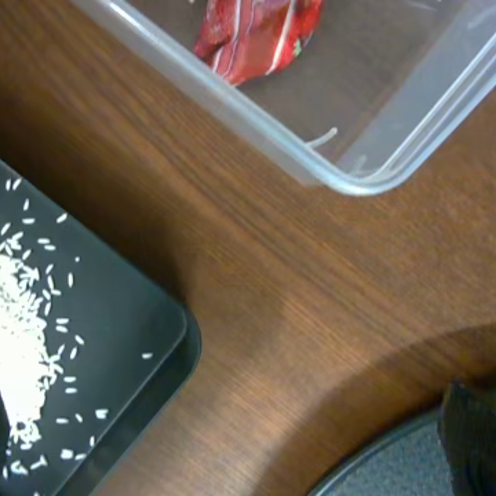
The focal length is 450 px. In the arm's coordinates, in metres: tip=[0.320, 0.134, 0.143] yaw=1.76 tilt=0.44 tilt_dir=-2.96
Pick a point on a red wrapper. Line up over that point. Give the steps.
Red wrapper: pixel (258, 32)
Going straight down, the gripper lands at: (225, 305)
Error right in the picture ≈ 0.015 m
Error up in the picture ≈ 0.137 m
Picture right, in the arm's axes = (cos(yaw), sin(yaw)) = (cos(1.76), sin(1.76)) = (-0.188, 0.982)
Picture up, in the arm's axes = (-sin(yaw), cos(yaw)) = (-0.982, -0.188)
Move = error right * picture right + error up * picture up = 0.015 * (-0.188, 0.982) + 0.137 * (-0.982, -0.188) = (-0.137, -0.011) m
Goal = tip + move = (0.320, 0.134) + (-0.137, -0.011) = (0.183, 0.123) m
Distance to move = sqrt((-0.137)^2 + (-0.011)^2) = 0.137 m
Lined up to begin with (within 0.02 m)? 0.137 >= 0.02, so no
